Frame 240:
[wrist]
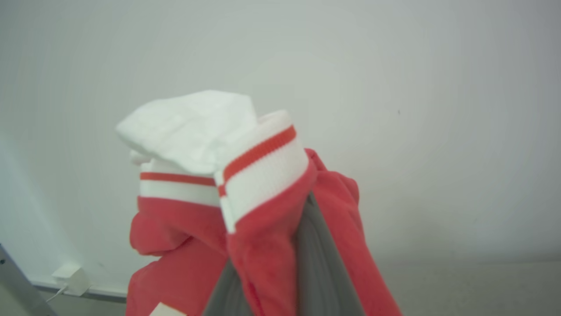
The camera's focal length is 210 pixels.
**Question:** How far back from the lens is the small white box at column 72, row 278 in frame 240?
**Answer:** about 25.7 in

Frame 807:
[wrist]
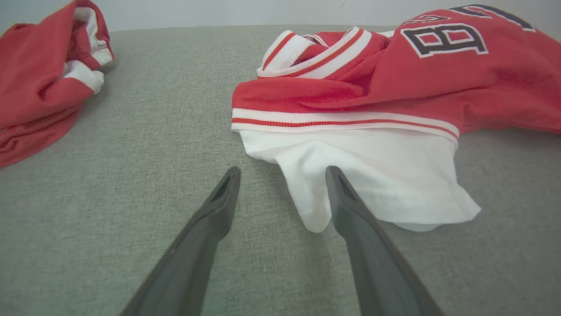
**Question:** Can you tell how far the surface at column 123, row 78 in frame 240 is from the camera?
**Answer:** about 16.8 in

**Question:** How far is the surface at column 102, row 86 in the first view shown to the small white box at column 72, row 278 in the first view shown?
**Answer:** about 26.1 in

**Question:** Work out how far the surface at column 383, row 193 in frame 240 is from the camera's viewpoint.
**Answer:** about 17.4 in

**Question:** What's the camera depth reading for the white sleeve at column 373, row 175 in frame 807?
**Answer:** about 4.3 in

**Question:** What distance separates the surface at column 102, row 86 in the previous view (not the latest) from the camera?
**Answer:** about 17.2 in

